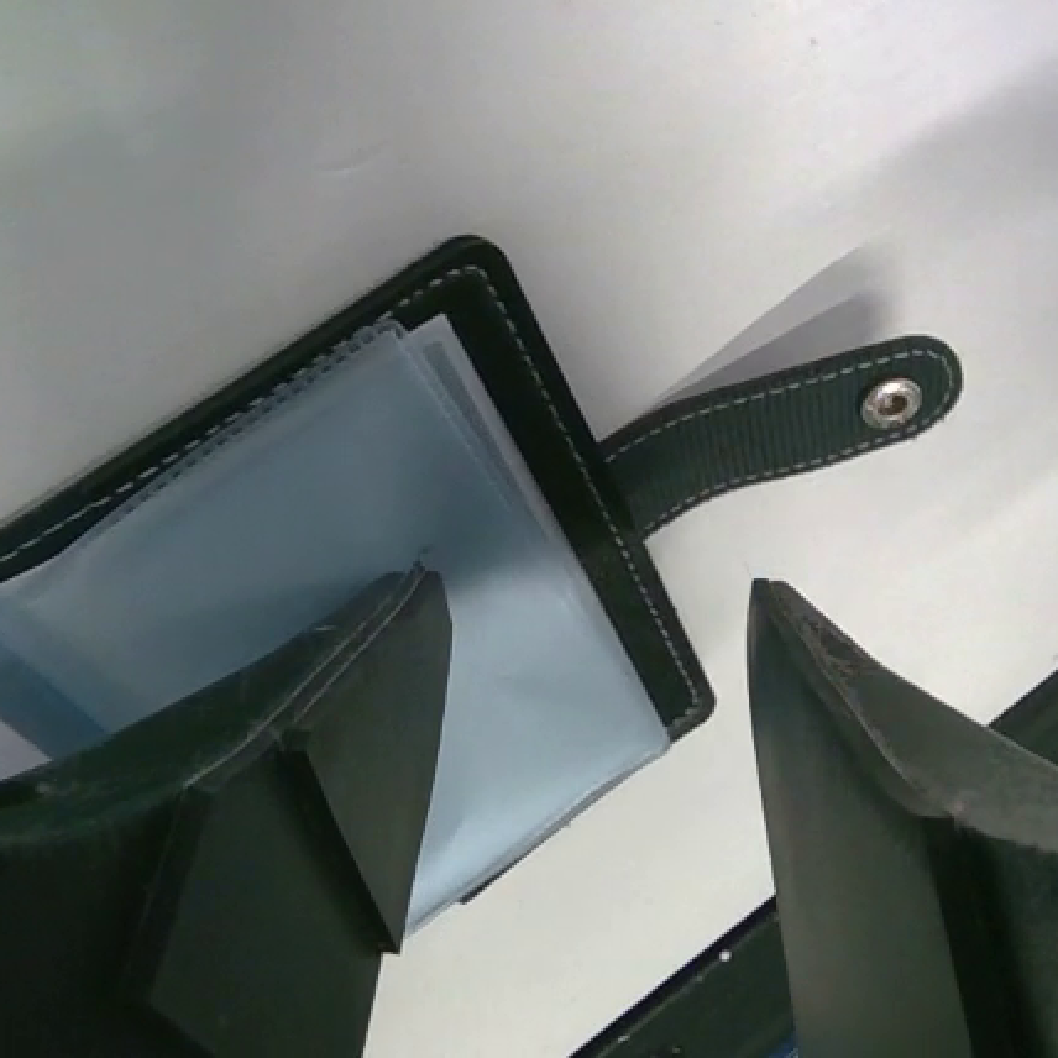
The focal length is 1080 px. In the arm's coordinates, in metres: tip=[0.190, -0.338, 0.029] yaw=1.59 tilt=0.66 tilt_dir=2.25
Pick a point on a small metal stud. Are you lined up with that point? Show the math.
Small metal stud: pixel (893, 396)
Where the gripper would land if it went straight down: (536, 540)
Offset right in the picture ~ 0.067 m
Offset up in the picture ~ 0.009 m
Picture right, in the arm's axes = (cos(yaw), sin(yaw)) = (cos(1.59), sin(1.59)) = (-0.019, 1.000)
Picture up, in the arm's axes = (-sin(yaw), cos(yaw)) = (-1.000, -0.019)
Move = offset right * picture right + offset up * picture up = 0.067 * (-0.019, 1.000) + 0.009 * (-1.000, -0.019) = (-0.010, 0.067) m
Target = tip + move = (0.190, -0.338) + (-0.010, 0.067) = (0.180, -0.271) m
Length of the move = sqrt((-0.010)**2 + 0.067**2) = 0.068 m
Lined up (within 0.02 m)? 0.068 >= 0.02, so no
